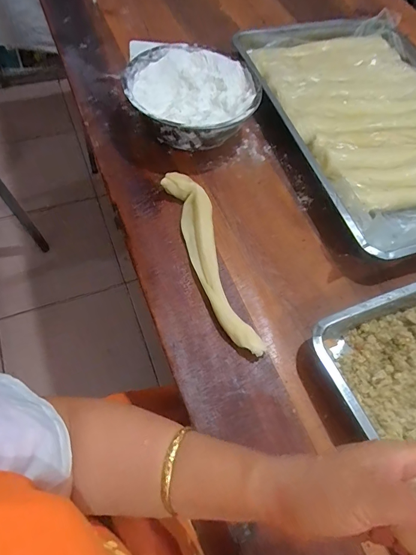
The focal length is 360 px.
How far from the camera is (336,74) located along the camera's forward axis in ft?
2.368

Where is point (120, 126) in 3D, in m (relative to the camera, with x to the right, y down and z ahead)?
(-0.164, -0.284, 0.676)

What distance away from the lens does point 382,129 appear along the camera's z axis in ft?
2.129

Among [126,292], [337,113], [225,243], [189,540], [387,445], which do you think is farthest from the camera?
[126,292]

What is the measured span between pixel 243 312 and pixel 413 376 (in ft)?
0.719

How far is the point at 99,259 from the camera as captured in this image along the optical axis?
135.2 cm

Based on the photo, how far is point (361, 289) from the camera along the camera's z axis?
1.707 feet

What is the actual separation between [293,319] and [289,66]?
528mm

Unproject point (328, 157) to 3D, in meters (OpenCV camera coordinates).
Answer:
(0.206, -0.205, 0.613)

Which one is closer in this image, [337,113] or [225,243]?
[225,243]

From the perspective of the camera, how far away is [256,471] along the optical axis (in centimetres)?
24.9

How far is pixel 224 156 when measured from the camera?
630 mm

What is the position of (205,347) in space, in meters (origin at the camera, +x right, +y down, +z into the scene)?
(-0.003, 0.088, 0.455)

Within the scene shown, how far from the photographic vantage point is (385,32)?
777mm

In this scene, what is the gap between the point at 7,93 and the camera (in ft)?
5.525

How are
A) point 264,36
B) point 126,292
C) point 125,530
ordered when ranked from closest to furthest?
point 125,530 → point 264,36 → point 126,292

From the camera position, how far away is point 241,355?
0.453 meters

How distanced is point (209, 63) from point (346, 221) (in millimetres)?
375

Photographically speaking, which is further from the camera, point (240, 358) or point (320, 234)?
point (320, 234)

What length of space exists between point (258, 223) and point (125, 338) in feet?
2.734

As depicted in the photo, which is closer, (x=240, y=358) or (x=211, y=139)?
(x=240, y=358)

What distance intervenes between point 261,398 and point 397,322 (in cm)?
21.5

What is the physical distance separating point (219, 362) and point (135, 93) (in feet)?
1.479
